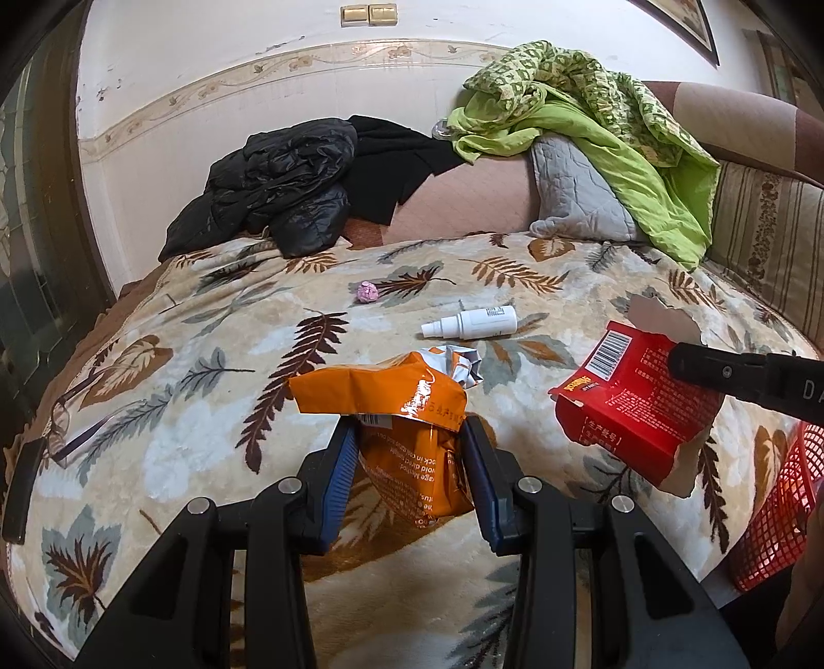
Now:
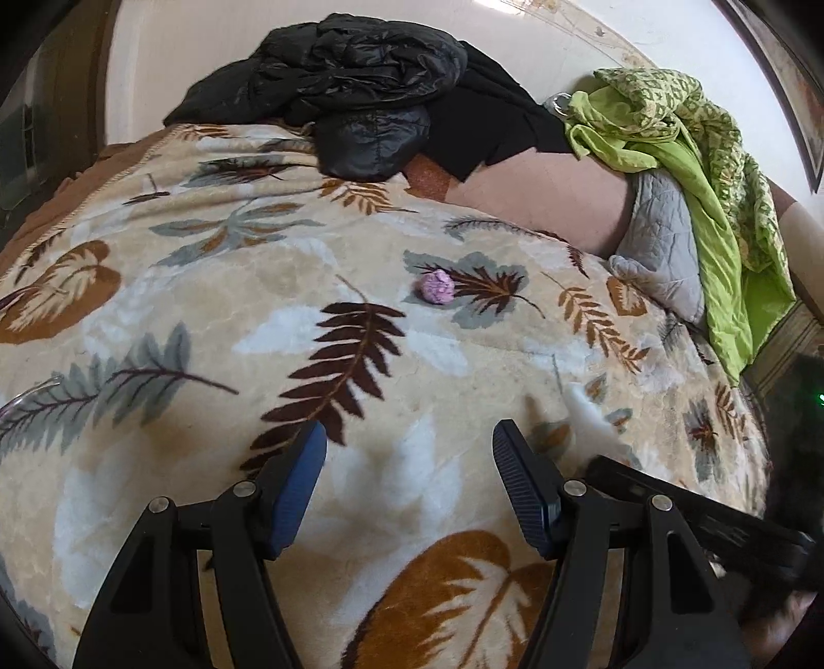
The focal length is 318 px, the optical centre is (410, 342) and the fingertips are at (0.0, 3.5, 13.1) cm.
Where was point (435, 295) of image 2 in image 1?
[365, 296]
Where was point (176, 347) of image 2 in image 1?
[217, 358]
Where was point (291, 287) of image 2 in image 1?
[276, 319]
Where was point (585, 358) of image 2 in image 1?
[494, 296]
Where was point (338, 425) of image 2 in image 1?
[310, 369]
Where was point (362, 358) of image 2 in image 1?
[323, 339]
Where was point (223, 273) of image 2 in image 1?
[235, 319]
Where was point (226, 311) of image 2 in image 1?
[241, 336]
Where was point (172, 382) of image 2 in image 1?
[217, 373]
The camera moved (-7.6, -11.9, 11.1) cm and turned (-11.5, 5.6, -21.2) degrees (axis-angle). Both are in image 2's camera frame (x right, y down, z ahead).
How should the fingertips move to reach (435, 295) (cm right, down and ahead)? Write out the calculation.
Same point in image 1: (365, 296)
Lens distortion: small
Without the rotation = (365, 296) rotated by (11.5, -5.6, 21.2) degrees = (363, 208)
Shift in y = 208 - 295 = -87 px
Pixels from centre = 208 - 342 = -134 px
Depth = (focal length * move down - pixels from centre * move ahead) / shift = (318 * (-11.9) - (-134) * 11.1) / (-87) = (-3784.2 - (-1487.4)) / (-87) = -2296.8 / (-87) = 26.4 cm
Right of the camera = (x - centre x) * depth / focal length = (435 - 410) * 26.4 / 318 = 2.1 cm
Down from the camera = (y - centre y) * depth / focal length = (295 - 342) * 26.4 / 318 = -3.9 cm
Offset = (right, down, depth) - fingertips = (2.1, -3.9, 26.4) - (0.0, 3.5, 13.1) = (2.1, -7.4, 13.3) cm
Between the fingers? no
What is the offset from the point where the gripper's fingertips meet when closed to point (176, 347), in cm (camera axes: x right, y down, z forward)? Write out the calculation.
Same point in image 1: (217, 358)
Lens distortion: too large to triangulate
Depth ≈ 14.7 cm
Right of the camera ≈ -13.5 cm
Down from the camera ≈ 0.3 cm
Offset = (right, down, depth) - fingertips = (-13.5, 0.3, 14.7) - (0.0, 3.5, 13.1) = (-13.5, -3.2, 1.6) cm
Between the fingers? no
